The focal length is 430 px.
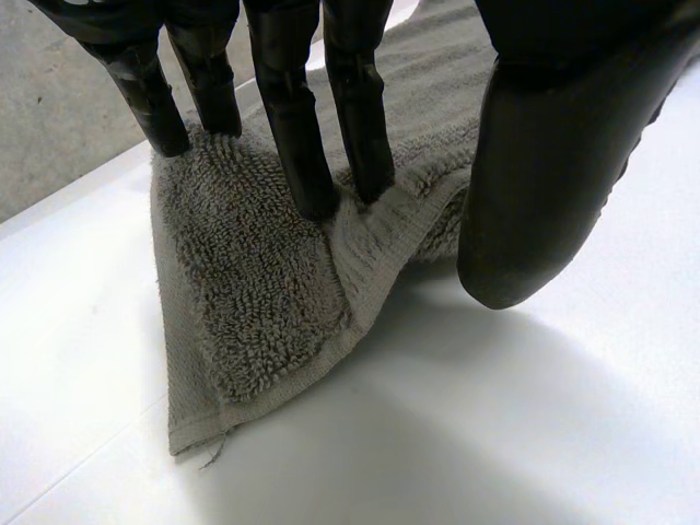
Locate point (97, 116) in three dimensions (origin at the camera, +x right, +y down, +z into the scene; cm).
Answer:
(-33.9, -20.1, 57.0)

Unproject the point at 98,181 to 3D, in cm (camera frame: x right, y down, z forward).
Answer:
(-31.0, -10.5, 52.4)

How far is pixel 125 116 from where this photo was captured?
1.935 feet

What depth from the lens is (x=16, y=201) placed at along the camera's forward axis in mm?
538

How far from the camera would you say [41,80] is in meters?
0.53

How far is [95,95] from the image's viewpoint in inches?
22.19

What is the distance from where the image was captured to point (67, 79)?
0.54m

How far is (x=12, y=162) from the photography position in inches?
20.75

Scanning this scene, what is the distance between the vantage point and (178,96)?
62.7cm

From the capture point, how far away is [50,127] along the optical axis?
542 mm

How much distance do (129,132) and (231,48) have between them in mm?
203

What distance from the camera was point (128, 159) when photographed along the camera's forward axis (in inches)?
22.04

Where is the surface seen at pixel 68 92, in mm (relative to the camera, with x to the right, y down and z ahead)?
(-362, -223, 545)
